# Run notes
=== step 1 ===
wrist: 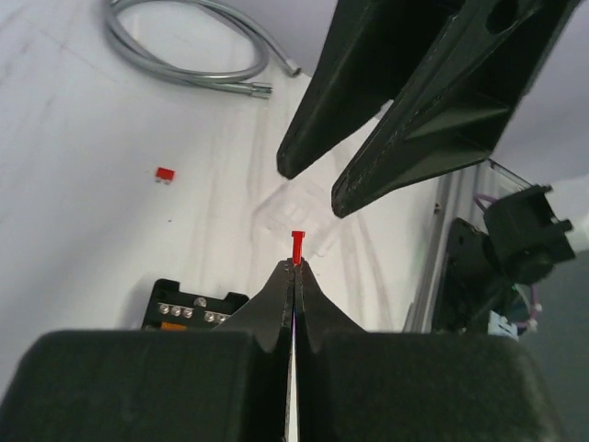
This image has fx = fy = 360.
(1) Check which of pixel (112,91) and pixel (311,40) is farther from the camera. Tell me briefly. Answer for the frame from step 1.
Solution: pixel (311,40)
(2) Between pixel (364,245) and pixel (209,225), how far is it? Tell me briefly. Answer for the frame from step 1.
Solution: Best guess: 7.7 inches.
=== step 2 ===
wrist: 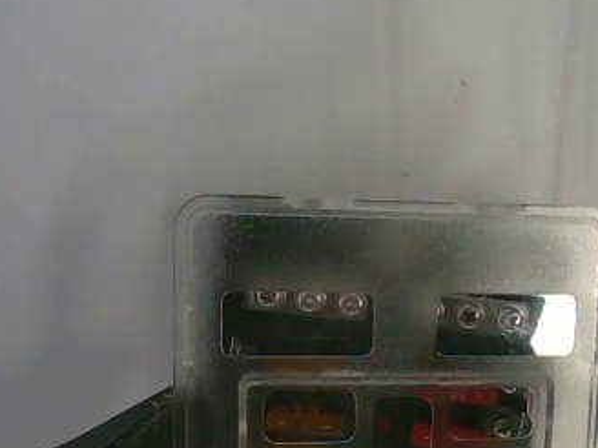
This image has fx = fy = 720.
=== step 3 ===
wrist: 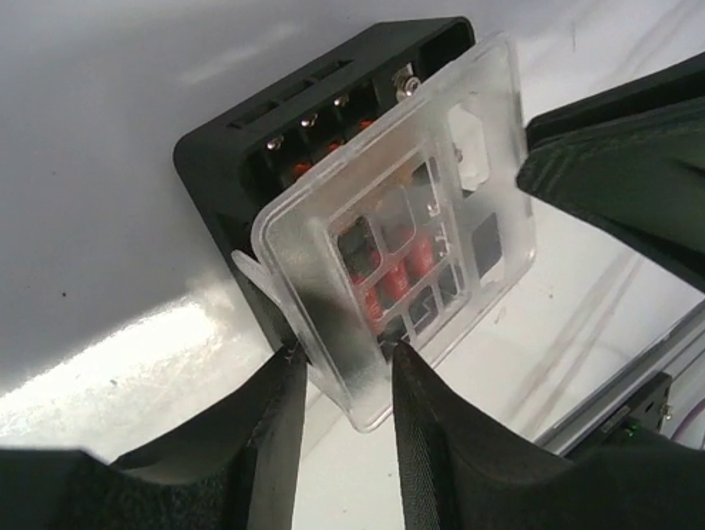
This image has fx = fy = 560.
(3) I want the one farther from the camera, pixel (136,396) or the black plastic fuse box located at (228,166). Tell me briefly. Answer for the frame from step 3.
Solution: Pixel (136,396), by depth.
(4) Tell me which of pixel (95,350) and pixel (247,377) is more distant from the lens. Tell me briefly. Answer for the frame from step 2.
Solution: Pixel (95,350), it's more distant.
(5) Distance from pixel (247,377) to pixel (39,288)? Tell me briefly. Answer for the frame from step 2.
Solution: It's about 3.8 inches.
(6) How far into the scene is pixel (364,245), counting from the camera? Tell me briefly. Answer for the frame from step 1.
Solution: Estimated at 18.1 inches.
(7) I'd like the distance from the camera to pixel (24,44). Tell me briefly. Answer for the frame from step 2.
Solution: The depth is 8.1 inches.
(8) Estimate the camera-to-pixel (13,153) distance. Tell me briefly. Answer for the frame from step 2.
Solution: 8.2 inches or so.
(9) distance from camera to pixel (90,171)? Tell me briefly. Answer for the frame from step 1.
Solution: It's about 15.0 inches away.
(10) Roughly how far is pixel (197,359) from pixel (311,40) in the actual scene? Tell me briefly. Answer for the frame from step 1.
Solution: Just about 26.9 inches.
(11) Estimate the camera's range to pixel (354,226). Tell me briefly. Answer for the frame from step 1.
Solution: Depth: 18.5 inches.
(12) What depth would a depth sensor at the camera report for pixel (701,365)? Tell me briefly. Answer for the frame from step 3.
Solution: 22.2 inches from the camera.
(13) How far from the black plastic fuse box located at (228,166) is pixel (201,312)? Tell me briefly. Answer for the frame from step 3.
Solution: They're about 2.3 inches apart.
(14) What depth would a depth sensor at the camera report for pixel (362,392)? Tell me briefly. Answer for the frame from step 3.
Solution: I'd estimate 6.1 inches.
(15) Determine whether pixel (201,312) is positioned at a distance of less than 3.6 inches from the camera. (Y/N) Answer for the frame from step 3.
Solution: N
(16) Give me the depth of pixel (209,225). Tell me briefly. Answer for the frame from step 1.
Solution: Somewhere near 15.6 inches.
